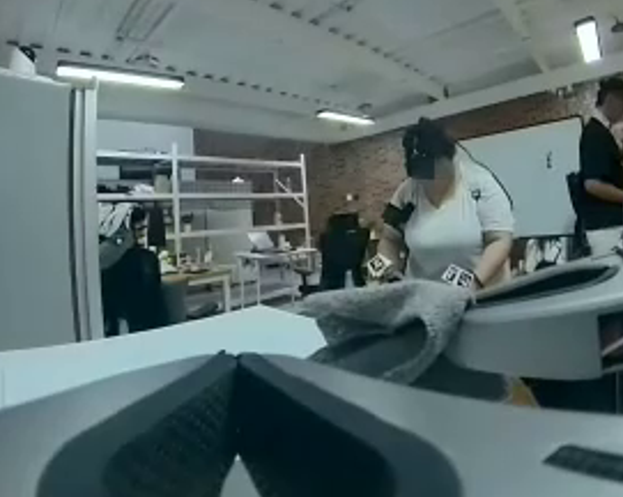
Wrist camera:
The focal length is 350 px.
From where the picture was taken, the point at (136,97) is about 359 cm away.
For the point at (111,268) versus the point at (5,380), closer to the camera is the point at (5,380).
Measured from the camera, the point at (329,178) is 553 cm away.
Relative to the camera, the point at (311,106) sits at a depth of 464 cm.
